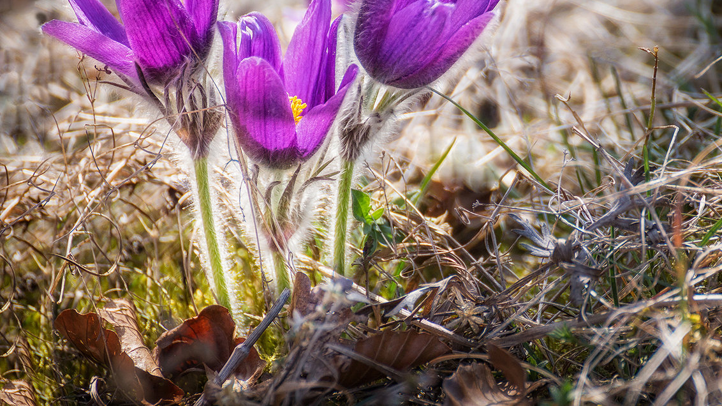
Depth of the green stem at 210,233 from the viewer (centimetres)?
about 19.2 centimetres

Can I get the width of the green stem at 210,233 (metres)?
about 0.003 metres

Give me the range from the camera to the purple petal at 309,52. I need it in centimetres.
about 18.6 centimetres

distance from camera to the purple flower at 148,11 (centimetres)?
about 17.2 centimetres

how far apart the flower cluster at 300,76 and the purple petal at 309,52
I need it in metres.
about 0.006 metres

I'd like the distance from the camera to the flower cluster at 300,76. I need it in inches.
about 7.4 inches

